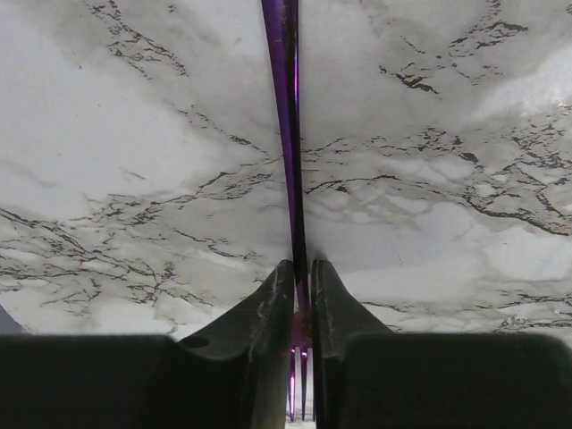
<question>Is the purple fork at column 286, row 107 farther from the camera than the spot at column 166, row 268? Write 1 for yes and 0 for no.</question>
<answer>0</answer>
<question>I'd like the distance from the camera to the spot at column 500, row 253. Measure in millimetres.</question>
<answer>129mm</answer>
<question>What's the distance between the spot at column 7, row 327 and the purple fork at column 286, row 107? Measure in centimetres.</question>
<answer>23.3cm</answer>
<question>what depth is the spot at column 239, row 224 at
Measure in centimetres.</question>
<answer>14.6cm</answer>
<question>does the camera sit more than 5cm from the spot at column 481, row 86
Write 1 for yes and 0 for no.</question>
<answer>1</answer>
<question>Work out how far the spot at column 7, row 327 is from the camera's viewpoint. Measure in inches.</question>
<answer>9.7in</answer>
